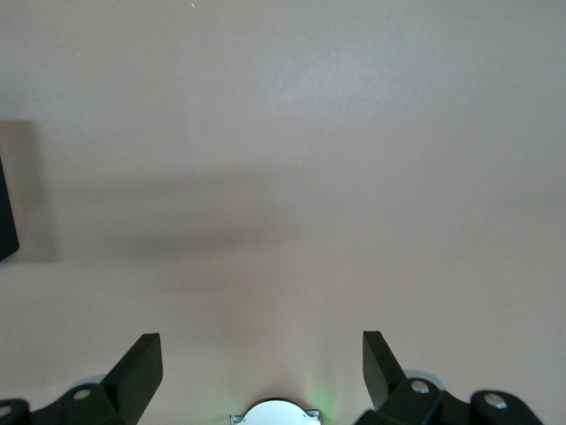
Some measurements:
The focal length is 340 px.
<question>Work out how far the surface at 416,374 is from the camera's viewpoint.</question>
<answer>70.1 centimetres</answer>
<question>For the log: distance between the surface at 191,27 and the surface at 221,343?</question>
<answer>56.5 centimetres</answer>
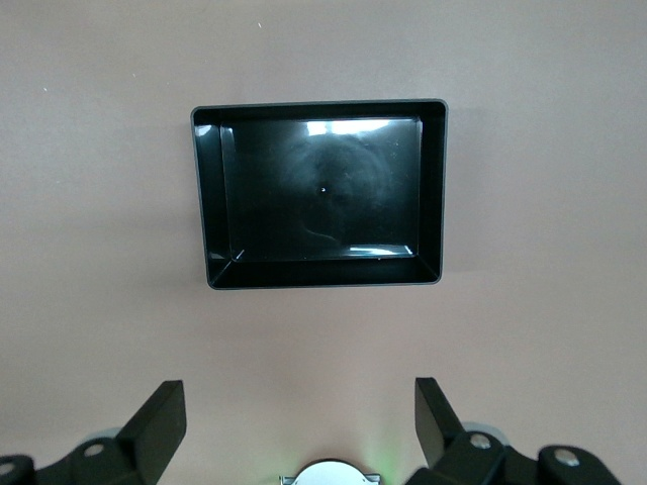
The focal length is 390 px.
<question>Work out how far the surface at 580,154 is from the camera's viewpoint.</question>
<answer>58.8 centimetres</answer>
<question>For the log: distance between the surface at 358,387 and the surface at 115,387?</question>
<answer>43.2 centimetres</answer>
